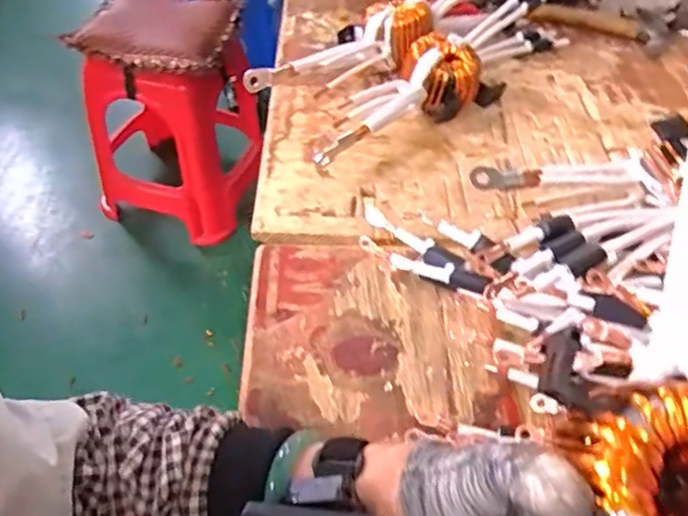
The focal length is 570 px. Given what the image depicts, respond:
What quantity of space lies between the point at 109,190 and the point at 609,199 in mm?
1280

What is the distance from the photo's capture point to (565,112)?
675 millimetres

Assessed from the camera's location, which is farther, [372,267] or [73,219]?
[73,219]

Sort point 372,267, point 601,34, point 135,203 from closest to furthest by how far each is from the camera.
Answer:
1. point 372,267
2. point 601,34
3. point 135,203

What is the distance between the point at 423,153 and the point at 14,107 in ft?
5.290

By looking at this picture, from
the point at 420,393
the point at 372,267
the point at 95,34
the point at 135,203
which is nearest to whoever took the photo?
the point at 420,393

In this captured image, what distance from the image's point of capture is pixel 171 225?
4.873ft

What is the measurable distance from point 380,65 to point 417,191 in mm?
197

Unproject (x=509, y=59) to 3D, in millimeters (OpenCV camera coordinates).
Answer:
(215, -257, 750)

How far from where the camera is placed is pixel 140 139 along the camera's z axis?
1706mm

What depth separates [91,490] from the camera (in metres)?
0.300

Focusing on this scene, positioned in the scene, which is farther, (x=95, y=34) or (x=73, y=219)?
(x=73, y=219)

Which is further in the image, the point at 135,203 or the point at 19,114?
the point at 19,114

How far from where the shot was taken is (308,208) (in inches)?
21.40

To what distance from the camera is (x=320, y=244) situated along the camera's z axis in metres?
0.510

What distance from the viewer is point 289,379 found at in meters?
0.415

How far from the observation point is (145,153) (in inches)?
68.29

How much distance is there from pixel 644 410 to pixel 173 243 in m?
1.401

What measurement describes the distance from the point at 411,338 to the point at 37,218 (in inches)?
55.67

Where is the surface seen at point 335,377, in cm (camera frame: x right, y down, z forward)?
(-0.6, 8.8, 41.9)

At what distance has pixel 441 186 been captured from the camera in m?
0.572

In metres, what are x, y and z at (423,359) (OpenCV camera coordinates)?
(0.062, 0.078, 0.438)

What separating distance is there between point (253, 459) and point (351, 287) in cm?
18.3
